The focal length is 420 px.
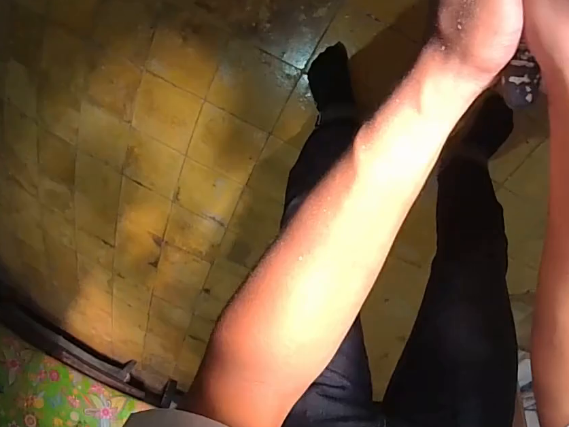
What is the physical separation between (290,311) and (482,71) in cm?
17.1

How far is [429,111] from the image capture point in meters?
0.20

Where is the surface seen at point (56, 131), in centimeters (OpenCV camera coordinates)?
(-81.8, -26.1, 128.7)

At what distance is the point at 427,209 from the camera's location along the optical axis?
1.20m

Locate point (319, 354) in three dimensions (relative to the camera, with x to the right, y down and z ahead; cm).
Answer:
(2.1, 9.6, 27.3)

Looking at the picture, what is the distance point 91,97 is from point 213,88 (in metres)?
0.43

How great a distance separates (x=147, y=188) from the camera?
4.328 feet

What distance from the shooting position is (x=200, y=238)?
1.39 meters

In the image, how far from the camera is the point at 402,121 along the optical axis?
0.683 feet

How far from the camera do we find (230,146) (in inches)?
45.18

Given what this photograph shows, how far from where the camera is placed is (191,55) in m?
1.01

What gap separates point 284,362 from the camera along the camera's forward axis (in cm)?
25.6

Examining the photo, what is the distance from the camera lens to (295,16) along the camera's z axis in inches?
34.56

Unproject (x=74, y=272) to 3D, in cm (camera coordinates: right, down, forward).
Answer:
(-102.2, 28.2, 180.7)
